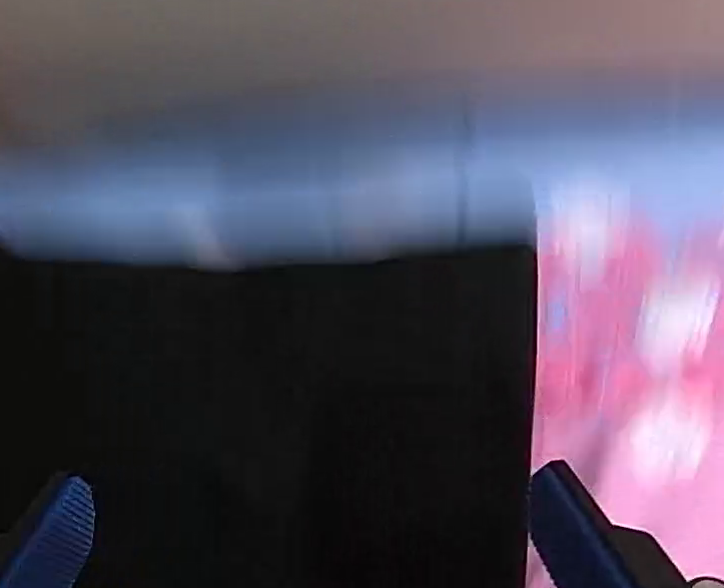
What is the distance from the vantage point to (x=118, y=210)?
26.5 cm

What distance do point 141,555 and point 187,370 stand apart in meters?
0.066

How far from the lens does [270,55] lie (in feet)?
0.921

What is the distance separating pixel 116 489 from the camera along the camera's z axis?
18.2cm

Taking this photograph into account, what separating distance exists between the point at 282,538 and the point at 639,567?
0.375 ft

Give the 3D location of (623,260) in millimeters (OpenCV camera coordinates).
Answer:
(91, -11, 201)

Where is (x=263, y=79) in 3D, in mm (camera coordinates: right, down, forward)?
(-46, -104, 285)

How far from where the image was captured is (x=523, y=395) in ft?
0.596

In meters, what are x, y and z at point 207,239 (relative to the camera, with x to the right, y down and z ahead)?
(-0.062, -0.022, 0.243)

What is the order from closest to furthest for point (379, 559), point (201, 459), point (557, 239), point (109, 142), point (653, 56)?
point (379, 559), point (201, 459), point (557, 239), point (653, 56), point (109, 142)

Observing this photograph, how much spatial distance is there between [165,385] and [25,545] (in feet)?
0.418

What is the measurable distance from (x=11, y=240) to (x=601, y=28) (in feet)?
0.993

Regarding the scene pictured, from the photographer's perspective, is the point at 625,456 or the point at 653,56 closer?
the point at 625,456

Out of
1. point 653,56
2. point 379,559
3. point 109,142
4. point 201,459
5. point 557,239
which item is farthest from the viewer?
point 109,142

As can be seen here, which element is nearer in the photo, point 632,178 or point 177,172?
point 632,178

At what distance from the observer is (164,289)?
22.8cm

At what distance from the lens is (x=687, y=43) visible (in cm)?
24.7

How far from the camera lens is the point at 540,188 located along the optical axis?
0.226 m

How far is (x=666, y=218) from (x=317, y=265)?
0.130m

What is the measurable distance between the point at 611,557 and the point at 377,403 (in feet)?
0.363

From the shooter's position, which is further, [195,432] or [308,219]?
[308,219]

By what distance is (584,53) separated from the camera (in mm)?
256

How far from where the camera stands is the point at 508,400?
0.594ft
